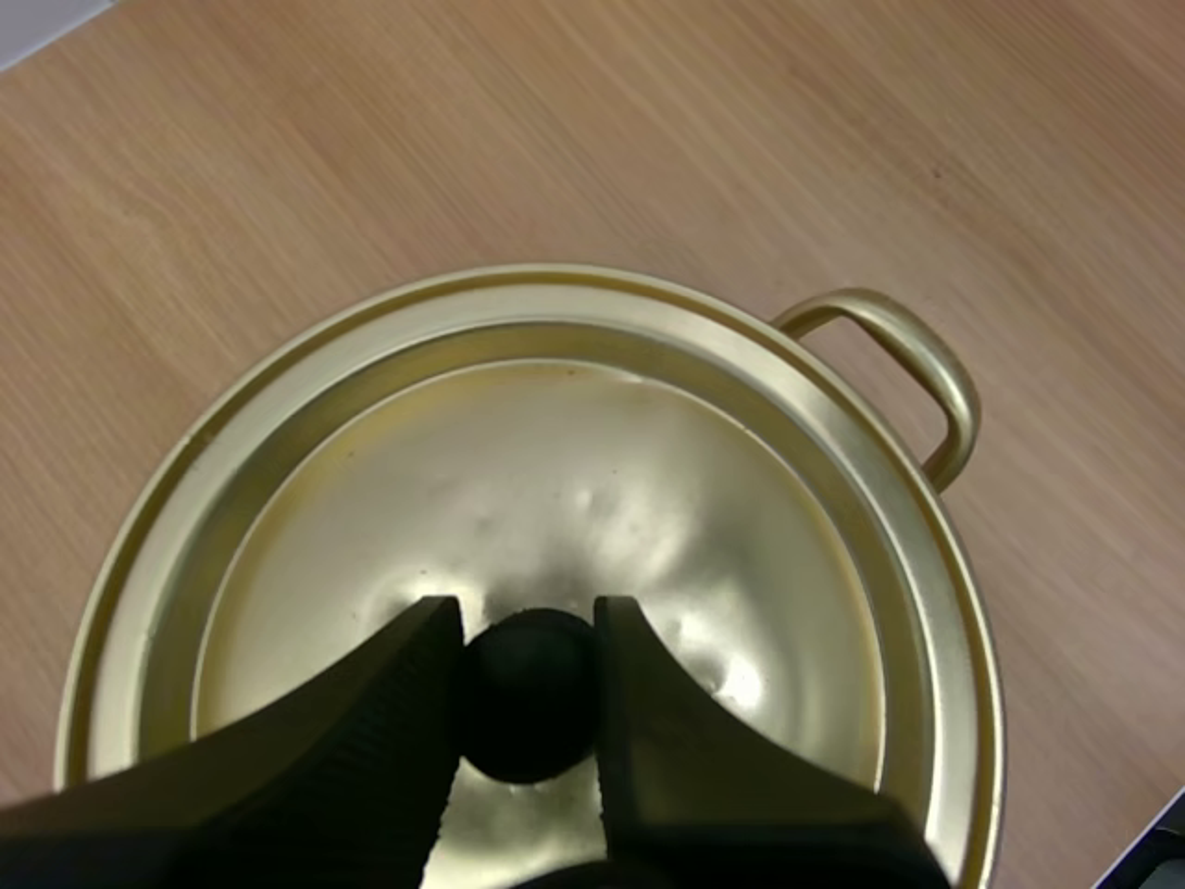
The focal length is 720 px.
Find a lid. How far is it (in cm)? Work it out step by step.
Pixel: (521, 436)
Opposite edges: (137, 505), (976, 598)
Apparent size = sqrt((976 - 137)^2 + (598 - 505)^2) = 844 px
Physical size ≈ 16.4 cm
Distance from the camera = focal length * physical size / apparent size = 720 * 16.4 / 844 = 14.0 cm
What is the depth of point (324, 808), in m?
0.072
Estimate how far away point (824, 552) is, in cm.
14.9
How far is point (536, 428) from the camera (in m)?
0.155
